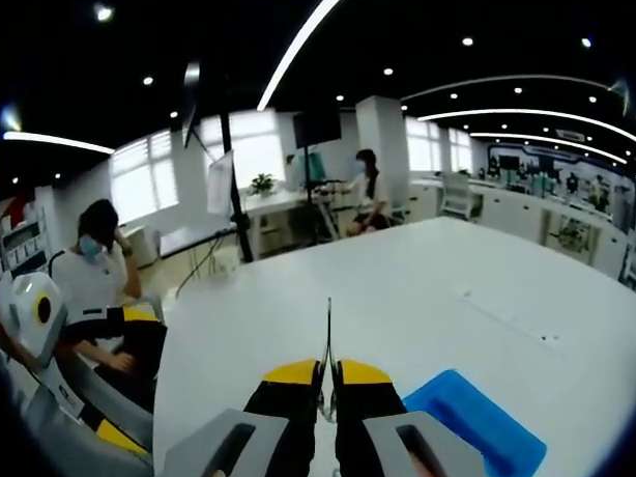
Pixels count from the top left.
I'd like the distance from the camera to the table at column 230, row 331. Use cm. 35 cm
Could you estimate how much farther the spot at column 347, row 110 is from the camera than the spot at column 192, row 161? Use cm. 73 cm
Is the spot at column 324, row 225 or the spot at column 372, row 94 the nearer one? the spot at column 324, row 225
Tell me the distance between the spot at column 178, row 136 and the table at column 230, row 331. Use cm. 455 cm
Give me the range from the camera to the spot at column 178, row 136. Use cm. 336 cm
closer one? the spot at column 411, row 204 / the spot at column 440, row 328 the spot at column 440, row 328
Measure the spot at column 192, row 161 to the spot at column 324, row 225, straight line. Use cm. 311 cm
